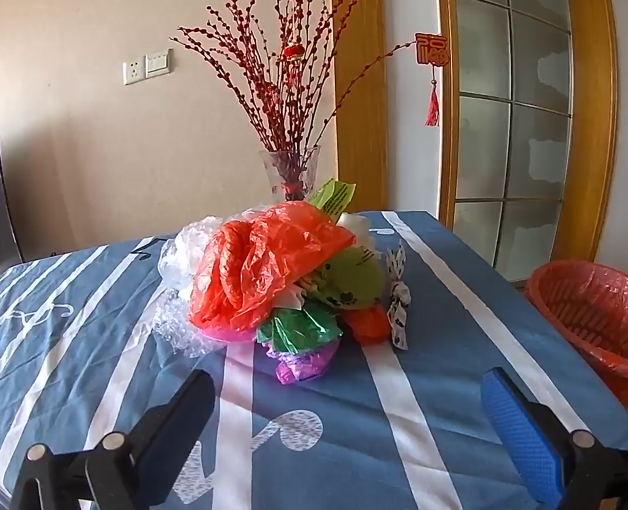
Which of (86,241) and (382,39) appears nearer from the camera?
(382,39)

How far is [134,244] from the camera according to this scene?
634 mm

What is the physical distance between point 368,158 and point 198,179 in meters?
0.55

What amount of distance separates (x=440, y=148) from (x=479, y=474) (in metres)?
1.04

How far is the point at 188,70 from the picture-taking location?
2.746 feet

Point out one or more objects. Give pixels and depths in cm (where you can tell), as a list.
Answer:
- green bag (351, 277): 29.7 cm
- branches (278, 77)
- twisted white wrapper (399, 303): 32.2 cm
- shiny green wrapper (299, 332): 24.0 cm
- biggest bag (257, 267): 23.2 cm
- tablecloth (89, 340): 32.7 cm

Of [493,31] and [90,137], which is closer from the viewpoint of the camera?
[90,137]

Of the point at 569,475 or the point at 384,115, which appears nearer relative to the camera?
the point at 569,475

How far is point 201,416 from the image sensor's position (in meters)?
0.09

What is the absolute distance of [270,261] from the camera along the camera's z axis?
0.761 feet

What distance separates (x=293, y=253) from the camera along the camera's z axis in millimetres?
234

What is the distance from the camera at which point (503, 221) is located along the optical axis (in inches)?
57.76

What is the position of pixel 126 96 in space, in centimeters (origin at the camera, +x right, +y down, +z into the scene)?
(-62.7, -53.0, 84.0)

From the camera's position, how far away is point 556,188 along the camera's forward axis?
4.587ft

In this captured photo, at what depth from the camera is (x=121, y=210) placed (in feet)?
3.27

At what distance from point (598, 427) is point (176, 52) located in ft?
4.01

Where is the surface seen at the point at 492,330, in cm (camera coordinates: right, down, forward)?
(18.6, 7.7, 29.5)

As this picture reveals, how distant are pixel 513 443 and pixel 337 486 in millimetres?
144
